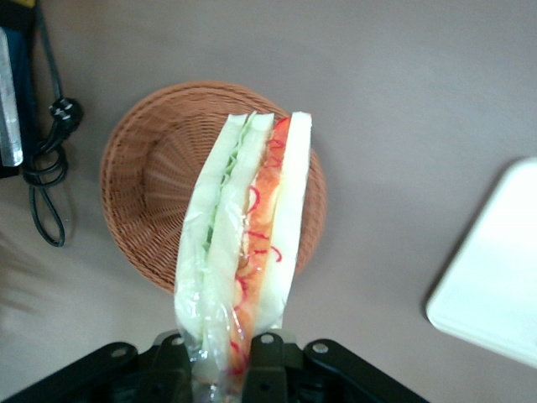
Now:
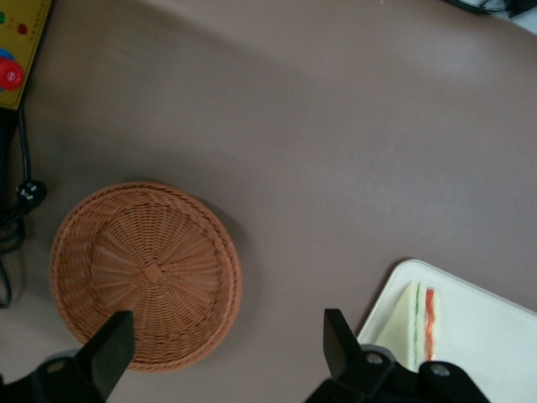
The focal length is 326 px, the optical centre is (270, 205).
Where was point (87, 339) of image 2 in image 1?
[152, 273]
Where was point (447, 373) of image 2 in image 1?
on the gripper
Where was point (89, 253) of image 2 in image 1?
[140, 180]
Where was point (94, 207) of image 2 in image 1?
[141, 121]
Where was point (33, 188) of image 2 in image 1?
[68, 106]
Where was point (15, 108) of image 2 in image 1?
[30, 5]
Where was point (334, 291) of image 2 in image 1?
[428, 204]
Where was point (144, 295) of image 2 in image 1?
hidden
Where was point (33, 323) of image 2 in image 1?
[91, 261]
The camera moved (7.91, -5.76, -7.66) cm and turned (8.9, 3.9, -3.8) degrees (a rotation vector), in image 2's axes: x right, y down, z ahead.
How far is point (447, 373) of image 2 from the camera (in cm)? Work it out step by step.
In image 1: it moves with the camera, so can't triangulate
Depth by eye ~ 9.5 cm
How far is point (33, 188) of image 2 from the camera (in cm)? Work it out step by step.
In image 1: (68, 106)
Lens distortion: small
With the camera's turn undone = (68, 106) rotated by (-8.9, -3.9, 3.8) degrees = (50, 142)
Disparity in y = 142 - 188 = -46 px
Pixels from centre = 142 - 205 = -63 px
Depth = (focal length * move down - pixels from centre * move ahead) / disparity = (326 * (-5.76) - (-63) * (-7.66)) / (-46) = (-1877.76 - 482.58) / (-46) = -2360.34 / (-46) = 51.3 cm
